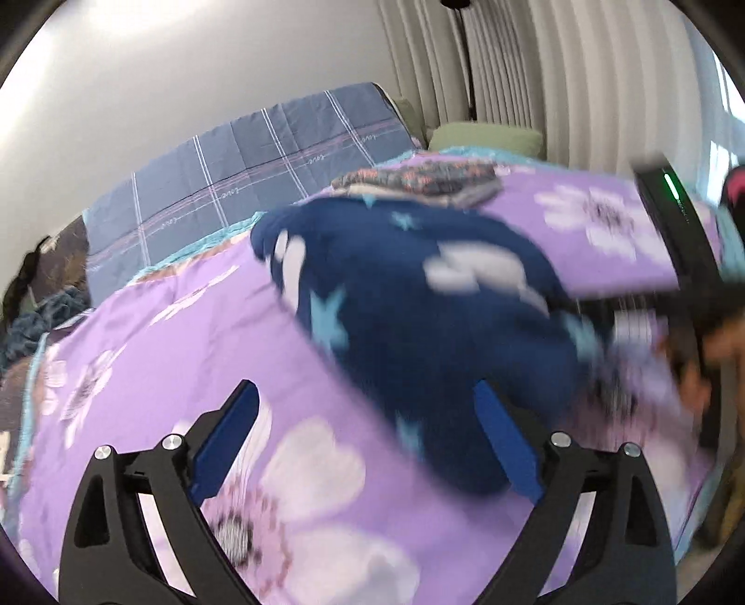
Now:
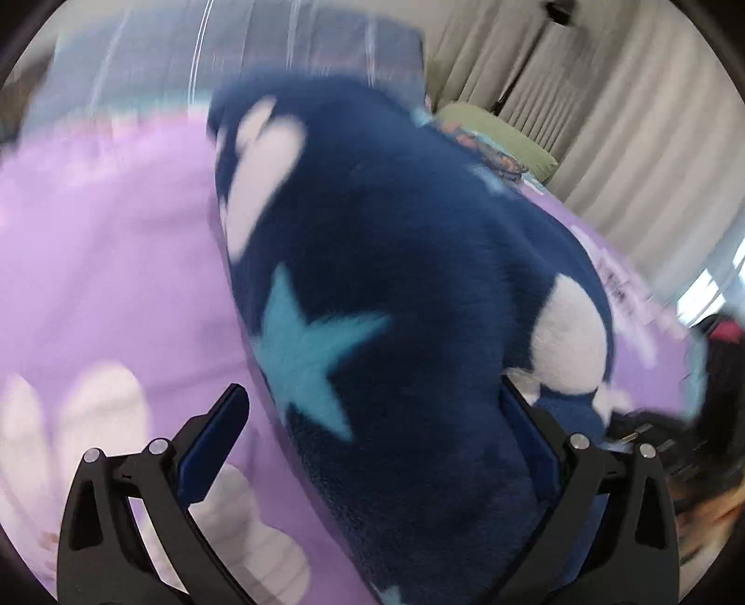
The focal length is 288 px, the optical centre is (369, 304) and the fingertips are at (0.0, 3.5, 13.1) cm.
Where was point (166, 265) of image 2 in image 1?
[263, 338]
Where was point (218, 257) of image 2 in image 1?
[291, 322]
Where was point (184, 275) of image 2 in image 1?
[274, 341]
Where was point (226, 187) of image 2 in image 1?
[281, 282]
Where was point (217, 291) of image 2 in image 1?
[295, 341]
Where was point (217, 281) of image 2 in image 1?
[294, 335]
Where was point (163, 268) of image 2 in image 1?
[262, 340]
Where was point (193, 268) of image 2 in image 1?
[279, 335]
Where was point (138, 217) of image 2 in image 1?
[235, 321]
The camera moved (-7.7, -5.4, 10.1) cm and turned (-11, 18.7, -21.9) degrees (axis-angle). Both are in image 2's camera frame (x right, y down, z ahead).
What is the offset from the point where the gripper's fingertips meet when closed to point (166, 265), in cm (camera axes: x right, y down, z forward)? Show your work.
Same point in image 1: (263, 338)
Lens distortion: too large to triangulate
Depth ~ 15.3 cm
Right of the camera ~ -13.3 cm
Down from the camera ~ -2.6 cm
Offset = (right, down, depth) - fingertips = (-13.3, -2.6, 15.3) - (0.0, 3.5, 13.1) = (-13.3, -6.1, 2.2) cm
Would the fingertips close on that exact spot? no
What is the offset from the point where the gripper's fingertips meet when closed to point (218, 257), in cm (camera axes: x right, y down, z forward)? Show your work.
Same point in image 1: (291, 322)
Lens distortion: too large to triangulate
Depth ~ 17.1 cm
Right of the camera ~ -10.1 cm
Down from the camera ~ -3.2 cm
Offset = (right, down, depth) - fingertips = (-10.1, -3.2, 17.1) - (0.0, 3.5, 13.1) = (-10.1, -6.7, 4.0) cm
Would the fingertips close on that exact spot? no
